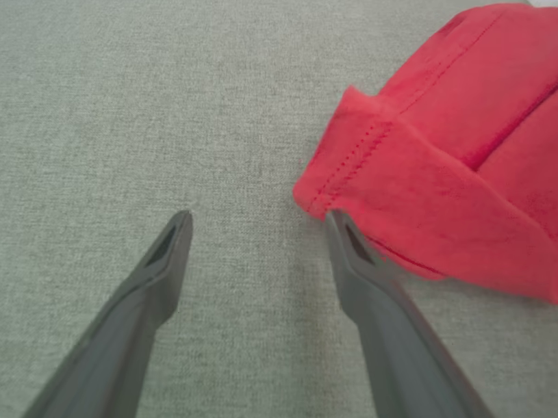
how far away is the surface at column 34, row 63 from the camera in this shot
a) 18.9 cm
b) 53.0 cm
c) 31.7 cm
a

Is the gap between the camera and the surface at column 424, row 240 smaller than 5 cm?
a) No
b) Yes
a

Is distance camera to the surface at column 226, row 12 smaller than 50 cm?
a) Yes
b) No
a

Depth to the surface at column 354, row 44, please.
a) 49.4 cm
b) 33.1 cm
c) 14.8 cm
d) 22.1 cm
d

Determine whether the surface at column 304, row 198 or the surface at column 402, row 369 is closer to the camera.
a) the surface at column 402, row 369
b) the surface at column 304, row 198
a

